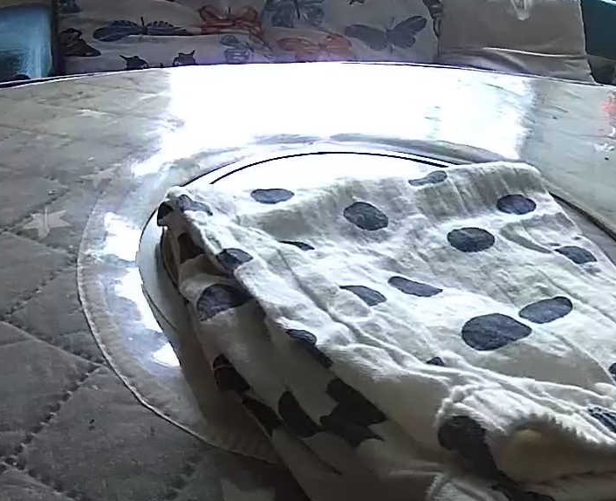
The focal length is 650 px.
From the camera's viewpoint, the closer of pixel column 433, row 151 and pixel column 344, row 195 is pixel column 344, row 195.
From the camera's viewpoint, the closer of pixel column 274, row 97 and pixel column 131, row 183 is pixel column 131, row 183.
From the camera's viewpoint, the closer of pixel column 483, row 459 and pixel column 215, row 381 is pixel column 483, row 459.
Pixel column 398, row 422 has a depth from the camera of 0.141 m.
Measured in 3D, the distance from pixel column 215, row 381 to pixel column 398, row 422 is 0.073 m.
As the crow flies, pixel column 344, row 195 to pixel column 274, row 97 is 0.243 m.
